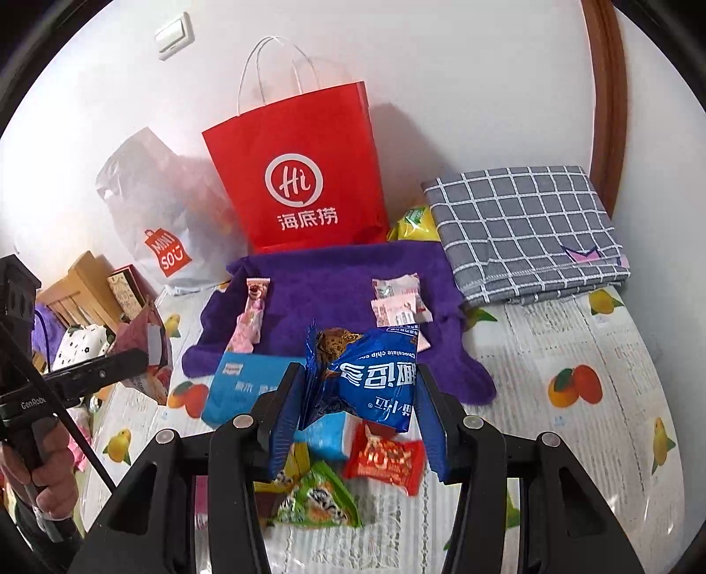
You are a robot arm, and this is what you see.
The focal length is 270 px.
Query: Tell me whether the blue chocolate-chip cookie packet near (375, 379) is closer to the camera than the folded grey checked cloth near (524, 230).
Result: Yes.
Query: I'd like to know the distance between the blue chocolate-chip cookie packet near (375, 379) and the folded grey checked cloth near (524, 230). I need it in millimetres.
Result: The actual distance between the blue chocolate-chip cookie packet near (375, 379) and the folded grey checked cloth near (524, 230) is close to 377 millimetres.
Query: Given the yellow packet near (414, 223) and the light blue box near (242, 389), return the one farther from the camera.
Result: As for the yellow packet near (414, 223) and the light blue box near (242, 389), the farther away is the yellow packet.
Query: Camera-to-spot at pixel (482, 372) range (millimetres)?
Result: Looking through the camera, the spot at pixel (482, 372) is about 253 millimetres away.
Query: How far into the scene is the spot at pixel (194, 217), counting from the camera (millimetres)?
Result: The depth at the spot at pixel (194, 217) is 364 millimetres.
